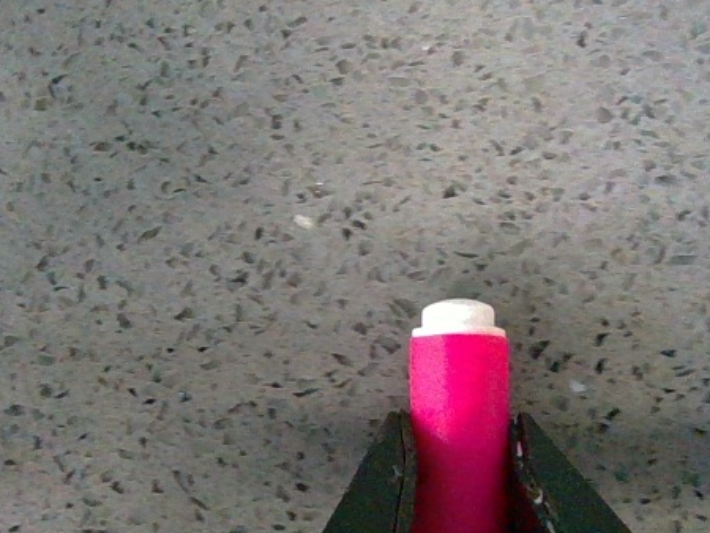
> Tell me the distance between the camera and the spot at pixel (56, 412).
approximately 10.8 centimeters
> Quick one: depth of the spot at pixel (463, 26)?
approximately 11.6 centimeters
> From where this photo was taken, how far away is the spot at pixel (560, 354)?
approximately 10.4 centimeters
